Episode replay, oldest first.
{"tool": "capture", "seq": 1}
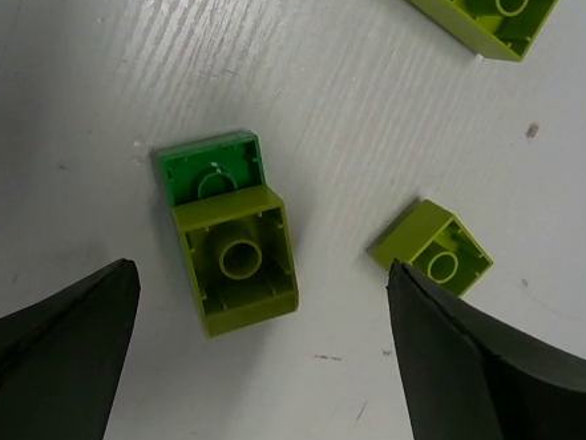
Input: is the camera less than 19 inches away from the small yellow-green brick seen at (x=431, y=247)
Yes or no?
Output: yes
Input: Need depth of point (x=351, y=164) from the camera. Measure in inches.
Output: about 7.6 inches
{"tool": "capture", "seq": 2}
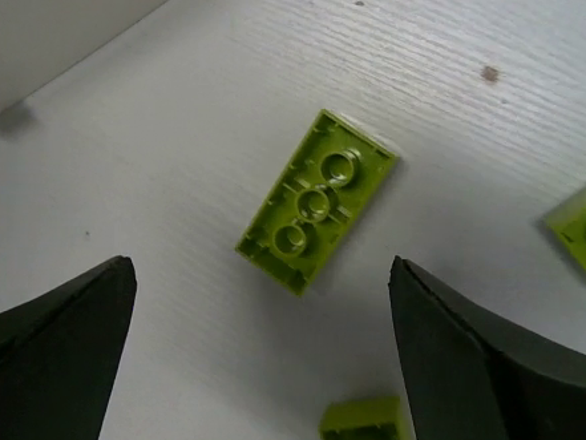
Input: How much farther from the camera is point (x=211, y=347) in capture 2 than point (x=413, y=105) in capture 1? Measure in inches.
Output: 1.7 inches
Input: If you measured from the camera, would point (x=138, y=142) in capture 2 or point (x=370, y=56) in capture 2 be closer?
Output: point (x=370, y=56) in capture 2
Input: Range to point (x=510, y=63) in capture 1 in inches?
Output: about 7.9 inches
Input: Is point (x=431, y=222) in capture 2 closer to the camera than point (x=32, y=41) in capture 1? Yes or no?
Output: no
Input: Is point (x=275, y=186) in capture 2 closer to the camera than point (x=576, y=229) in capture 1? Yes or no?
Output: yes
